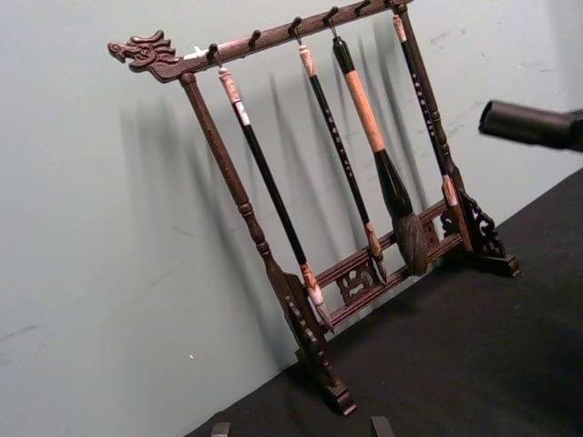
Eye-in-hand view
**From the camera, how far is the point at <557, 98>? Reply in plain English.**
It's about 65.5 centimeters away.

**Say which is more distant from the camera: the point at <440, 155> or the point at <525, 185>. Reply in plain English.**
The point at <525, 185>, by depth.

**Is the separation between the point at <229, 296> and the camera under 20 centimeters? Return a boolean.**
false

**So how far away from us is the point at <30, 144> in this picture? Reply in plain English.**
40.9 centimeters or so.

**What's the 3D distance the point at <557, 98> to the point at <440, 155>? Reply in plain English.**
Approximately 37.1 centimeters.

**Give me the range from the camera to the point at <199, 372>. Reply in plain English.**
47.6 centimeters.

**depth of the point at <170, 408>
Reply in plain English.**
It's roughly 46.6 centimeters from the lens.

